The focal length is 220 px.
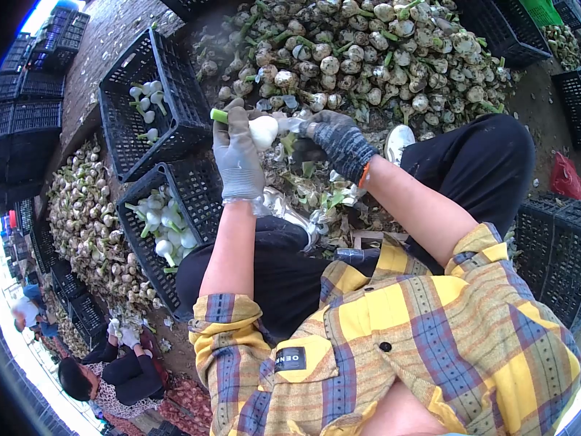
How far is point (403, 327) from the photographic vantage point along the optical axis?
0.601 feet

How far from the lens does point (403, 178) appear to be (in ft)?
0.826

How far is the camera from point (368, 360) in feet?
0.575

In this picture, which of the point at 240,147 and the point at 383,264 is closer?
the point at 240,147

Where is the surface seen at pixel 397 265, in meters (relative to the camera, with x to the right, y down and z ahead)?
(0.165, 0.076, 0.315)

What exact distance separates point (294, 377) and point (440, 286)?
182mm

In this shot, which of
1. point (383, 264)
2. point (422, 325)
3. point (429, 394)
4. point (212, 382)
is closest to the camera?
point (429, 394)

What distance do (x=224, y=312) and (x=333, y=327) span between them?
0.133 metres

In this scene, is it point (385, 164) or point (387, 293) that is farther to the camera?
point (385, 164)

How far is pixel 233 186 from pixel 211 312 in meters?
0.159

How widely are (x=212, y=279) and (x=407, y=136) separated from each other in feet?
1.981

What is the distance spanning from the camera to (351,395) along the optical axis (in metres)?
0.158

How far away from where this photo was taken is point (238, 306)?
260mm

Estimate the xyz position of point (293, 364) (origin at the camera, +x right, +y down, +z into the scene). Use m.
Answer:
(-0.001, 0.153, 0.199)

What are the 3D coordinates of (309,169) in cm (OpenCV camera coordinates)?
(5.5, -14.2, 64.1)

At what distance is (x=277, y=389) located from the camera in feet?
0.578

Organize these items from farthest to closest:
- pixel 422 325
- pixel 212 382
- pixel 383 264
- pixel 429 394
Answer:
pixel 383 264 > pixel 212 382 > pixel 422 325 > pixel 429 394

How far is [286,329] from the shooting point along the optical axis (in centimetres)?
33.8

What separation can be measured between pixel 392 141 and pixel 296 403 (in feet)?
2.082

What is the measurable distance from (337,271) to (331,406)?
24.4 centimetres

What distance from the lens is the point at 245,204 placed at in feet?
0.910

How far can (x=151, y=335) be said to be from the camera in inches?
41.49

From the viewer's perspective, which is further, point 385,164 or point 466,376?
point 385,164
